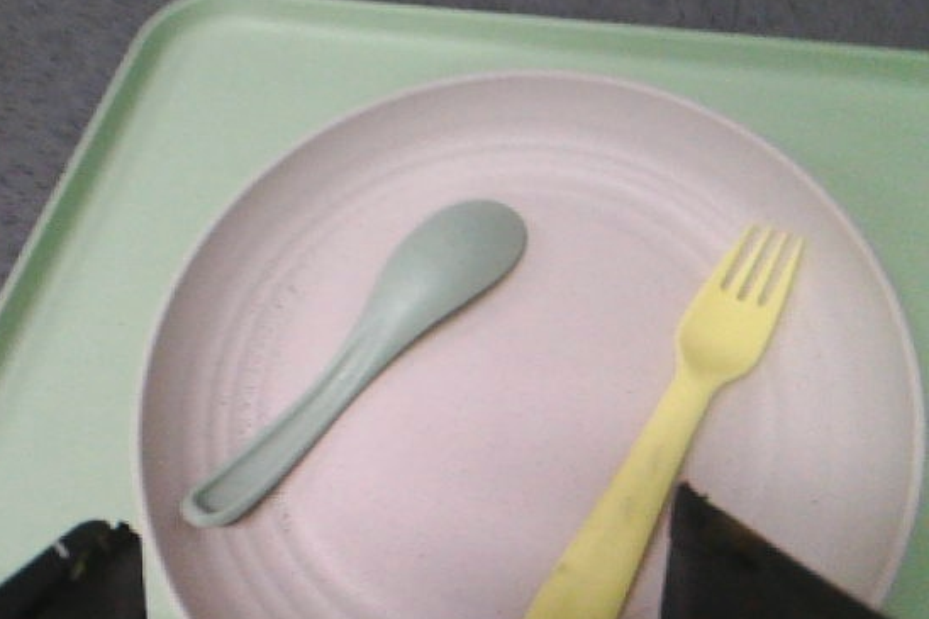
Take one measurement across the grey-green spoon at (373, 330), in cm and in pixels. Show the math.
Actual size ≈ 15.0 cm
Endpoints: (181, 508), (508, 207)
Apparent size = √((508 - 181)² + (508 - 207)²) = 444 px
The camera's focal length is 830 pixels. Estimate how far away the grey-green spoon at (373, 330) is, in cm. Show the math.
Depth = focal length · actual size / apparent size = 830 · 15.0 / 444 = 28.0 cm
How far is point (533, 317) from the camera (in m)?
0.281
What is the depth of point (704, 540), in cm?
10.1
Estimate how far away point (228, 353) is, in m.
0.287
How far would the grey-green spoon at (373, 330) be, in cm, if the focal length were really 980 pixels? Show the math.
Depth = focal length · actual size / apparent size = 980 · 15.0 / 444 = 33.1 cm
